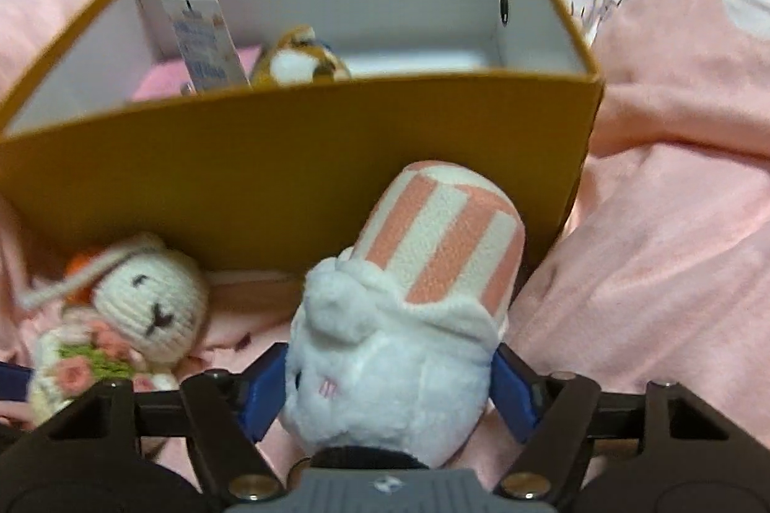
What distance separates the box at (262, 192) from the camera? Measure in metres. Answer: roughly 0.190 metres
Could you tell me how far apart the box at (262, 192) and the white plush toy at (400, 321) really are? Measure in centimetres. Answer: roughly 10.2 centimetres
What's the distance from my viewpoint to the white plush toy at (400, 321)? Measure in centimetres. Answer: roughly 11.7 centimetres
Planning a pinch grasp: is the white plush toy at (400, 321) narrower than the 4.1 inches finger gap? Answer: yep
